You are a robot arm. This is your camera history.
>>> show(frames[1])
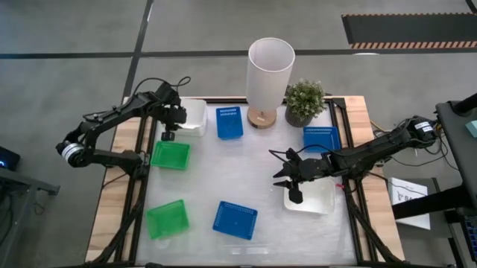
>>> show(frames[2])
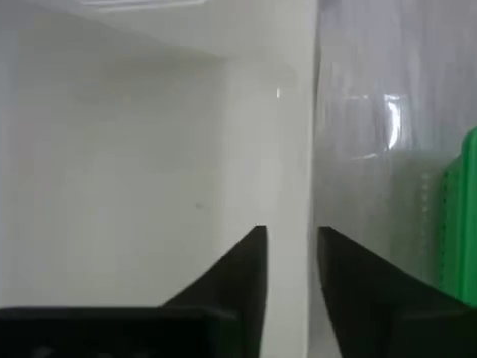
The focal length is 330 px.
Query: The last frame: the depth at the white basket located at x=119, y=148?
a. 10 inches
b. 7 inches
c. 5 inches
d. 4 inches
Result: a. 10 inches
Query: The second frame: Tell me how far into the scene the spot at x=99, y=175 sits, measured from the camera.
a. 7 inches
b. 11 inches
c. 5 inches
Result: b. 11 inches
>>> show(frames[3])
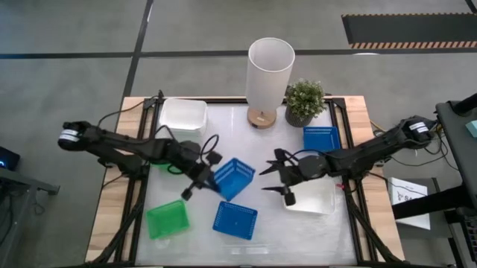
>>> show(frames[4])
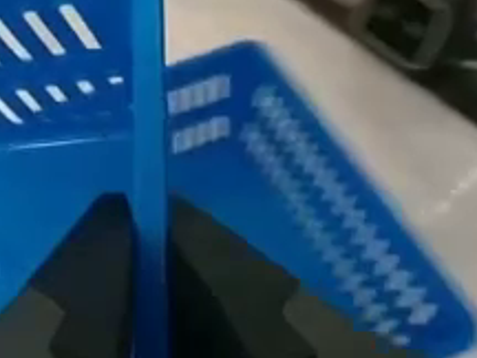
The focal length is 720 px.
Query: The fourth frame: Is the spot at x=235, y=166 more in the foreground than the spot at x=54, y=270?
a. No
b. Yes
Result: a. No
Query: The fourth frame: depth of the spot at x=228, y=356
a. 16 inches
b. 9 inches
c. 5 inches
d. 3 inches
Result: d. 3 inches
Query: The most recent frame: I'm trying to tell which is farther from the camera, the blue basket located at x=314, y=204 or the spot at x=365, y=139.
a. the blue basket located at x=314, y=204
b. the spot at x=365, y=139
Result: b. the spot at x=365, y=139
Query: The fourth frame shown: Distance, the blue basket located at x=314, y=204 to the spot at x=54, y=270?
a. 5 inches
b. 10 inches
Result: b. 10 inches
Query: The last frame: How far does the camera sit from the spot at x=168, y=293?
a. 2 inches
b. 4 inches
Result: b. 4 inches
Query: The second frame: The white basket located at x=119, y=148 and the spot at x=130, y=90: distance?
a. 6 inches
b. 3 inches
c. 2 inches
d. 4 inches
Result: c. 2 inches
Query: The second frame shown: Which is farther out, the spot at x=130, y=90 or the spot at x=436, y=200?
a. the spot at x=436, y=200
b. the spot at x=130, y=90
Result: b. the spot at x=130, y=90
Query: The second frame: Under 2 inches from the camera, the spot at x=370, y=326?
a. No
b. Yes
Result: a. No
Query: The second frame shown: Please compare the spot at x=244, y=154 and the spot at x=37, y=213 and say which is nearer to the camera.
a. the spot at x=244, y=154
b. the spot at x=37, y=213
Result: a. the spot at x=244, y=154
